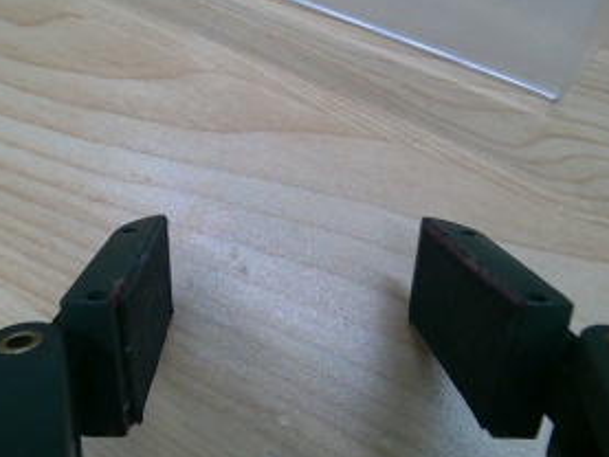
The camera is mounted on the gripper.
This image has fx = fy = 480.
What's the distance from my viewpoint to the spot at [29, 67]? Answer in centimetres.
About 14.4 cm
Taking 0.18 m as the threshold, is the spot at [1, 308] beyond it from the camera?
No
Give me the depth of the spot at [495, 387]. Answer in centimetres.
About 7.6 cm
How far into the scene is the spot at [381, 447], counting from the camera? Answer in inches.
About 3.9 in
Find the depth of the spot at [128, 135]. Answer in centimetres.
About 13.4 cm
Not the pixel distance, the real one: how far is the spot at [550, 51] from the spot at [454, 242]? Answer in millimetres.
About 108 mm
